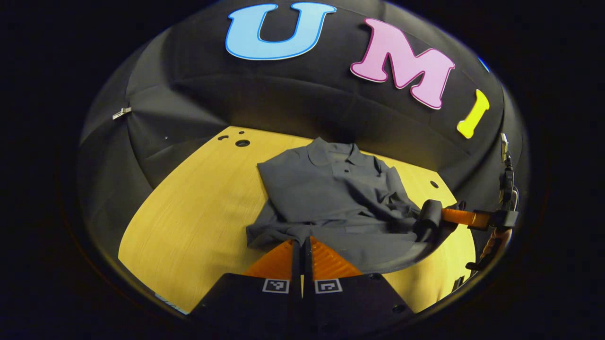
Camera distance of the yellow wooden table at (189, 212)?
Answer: around 24.7 centimeters
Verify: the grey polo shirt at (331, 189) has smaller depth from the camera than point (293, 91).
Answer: yep
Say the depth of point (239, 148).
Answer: around 47.5 centimeters
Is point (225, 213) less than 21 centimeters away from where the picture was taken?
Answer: nope
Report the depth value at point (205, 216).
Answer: around 25.3 centimeters
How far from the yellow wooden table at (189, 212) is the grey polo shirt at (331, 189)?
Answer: around 30.9 centimeters
